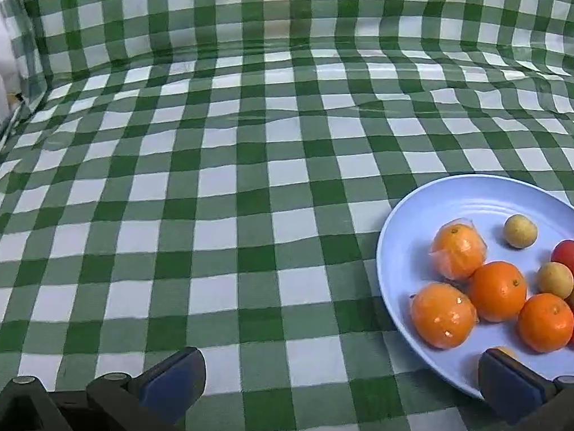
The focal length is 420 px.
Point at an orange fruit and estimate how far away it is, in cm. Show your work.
Position in the image: (442, 313)
Endpoints: (421, 289), (464, 340)
Size in the image = sqrt((464 - 421)**2 + (340 - 289)**2) = 67 px
Physical size ~ 4.0 cm
Distance = focal length * physical size / size in the image = 420 * 4.0 / 67 = 25.1 cm
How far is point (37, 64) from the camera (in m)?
0.38
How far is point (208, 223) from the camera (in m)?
0.32
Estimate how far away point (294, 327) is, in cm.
25.8
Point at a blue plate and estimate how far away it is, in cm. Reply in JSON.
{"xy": [486, 201], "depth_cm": 33.1}
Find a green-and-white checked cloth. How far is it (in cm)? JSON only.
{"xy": [250, 60], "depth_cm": 48.4}
